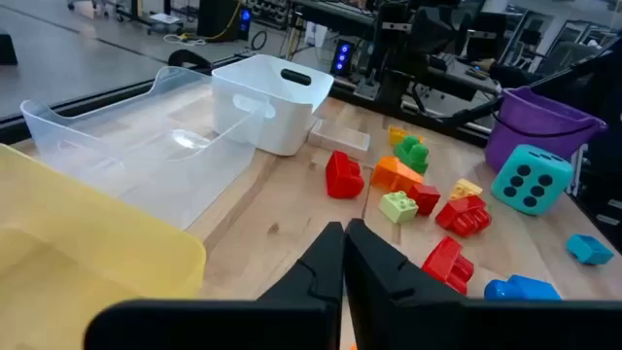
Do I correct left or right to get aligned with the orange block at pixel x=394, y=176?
right
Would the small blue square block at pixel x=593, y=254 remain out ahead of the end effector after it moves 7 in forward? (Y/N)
Y
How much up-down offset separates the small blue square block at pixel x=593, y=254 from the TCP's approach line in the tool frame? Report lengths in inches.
down by 6.4 in
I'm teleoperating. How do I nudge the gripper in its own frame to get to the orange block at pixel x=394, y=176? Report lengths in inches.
right by 3.7 in, down by 3.3 in and forward by 11.4 in
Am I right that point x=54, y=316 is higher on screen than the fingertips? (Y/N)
N
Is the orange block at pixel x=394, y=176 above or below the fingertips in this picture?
above
